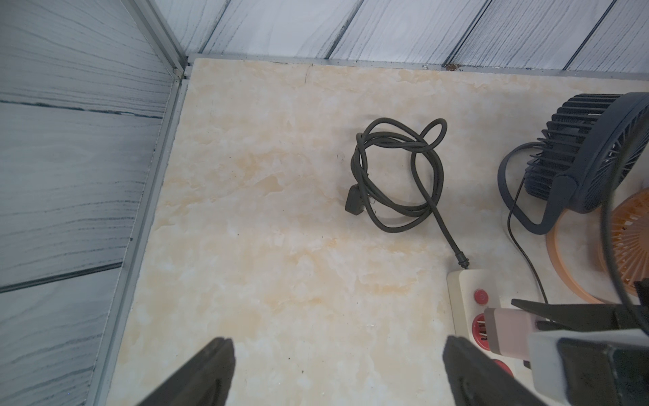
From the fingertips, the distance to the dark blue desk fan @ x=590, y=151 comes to 311 mm.
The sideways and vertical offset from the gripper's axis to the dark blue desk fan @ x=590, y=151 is 260 mm to the right and 39 mm up.
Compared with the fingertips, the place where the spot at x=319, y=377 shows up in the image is lower.
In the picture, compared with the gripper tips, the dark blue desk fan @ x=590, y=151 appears higher.
